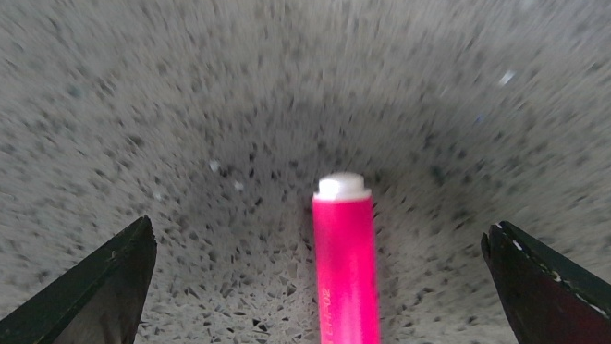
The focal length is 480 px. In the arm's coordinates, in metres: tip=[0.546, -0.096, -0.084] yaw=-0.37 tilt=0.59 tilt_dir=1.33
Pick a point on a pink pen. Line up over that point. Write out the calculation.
Pink pen: at (346, 275)
Spot straight below the gripper: (316, 219)
Offset right in the picture ≈ 0.007 m
Offset up in the picture ≈ -0.017 m
Picture right, in the arm's axes = (cos(yaw), sin(yaw)) = (cos(-0.37), sin(-0.37)) = (0.932, -0.362)
Picture up, in the arm's axes = (-sin(yaw), cos(yaw)) = (0.362, 0.932)
Move = offset right × picture right + offset up × picture up = 0.007 × (0.932, -0.362) + (-0.017) × (0.362, 0.932) = (0.000, -0.018) m
Target = tip + move = (0.546, -0.096) + (0.000, -0.018) = (0.546, -0.114) m
Distance to move = √(0.000² + (-0.018)²) = 0.018 m
Lined up to begin with (within 0.02 m)? 0.018 < 0.02, so yes
